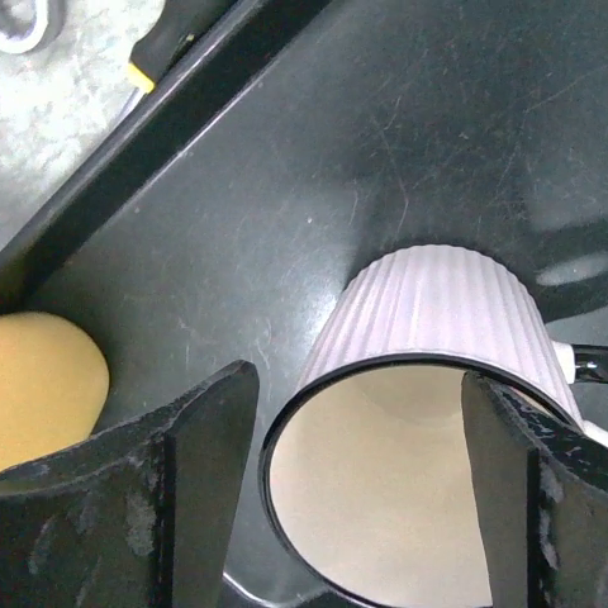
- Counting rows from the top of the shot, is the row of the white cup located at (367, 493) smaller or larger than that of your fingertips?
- larger
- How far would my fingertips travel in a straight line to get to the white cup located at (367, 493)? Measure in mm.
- 53 millimeters
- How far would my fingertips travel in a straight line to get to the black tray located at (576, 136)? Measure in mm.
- 115 millimeters
